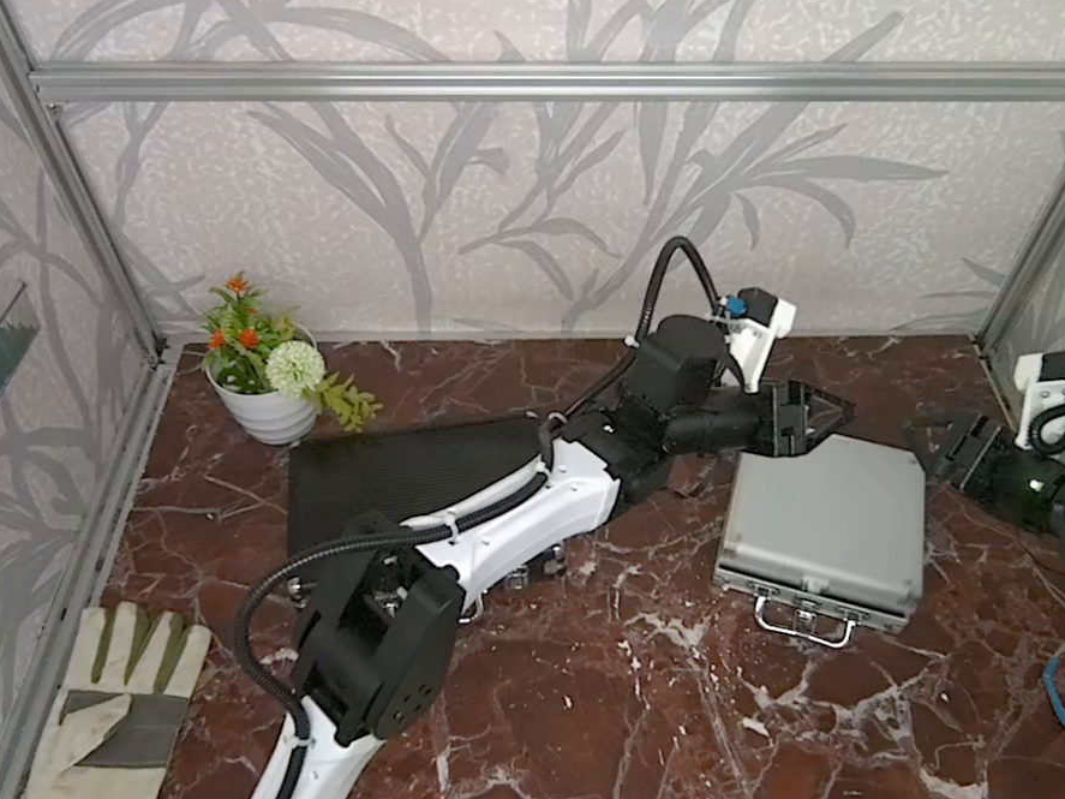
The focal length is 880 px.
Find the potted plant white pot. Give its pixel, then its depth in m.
(268, 370), 0.994 m
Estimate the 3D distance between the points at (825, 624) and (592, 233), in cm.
55.2
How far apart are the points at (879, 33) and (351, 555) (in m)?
0.791
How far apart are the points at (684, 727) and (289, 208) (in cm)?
76.6
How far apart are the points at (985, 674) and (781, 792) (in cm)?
26.0
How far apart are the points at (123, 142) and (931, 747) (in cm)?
110.1
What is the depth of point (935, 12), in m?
0.933
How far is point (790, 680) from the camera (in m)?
0.922
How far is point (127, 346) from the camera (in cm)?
123.4
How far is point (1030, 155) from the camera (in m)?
1.063
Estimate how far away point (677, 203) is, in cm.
111.4
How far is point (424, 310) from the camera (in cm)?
123.9
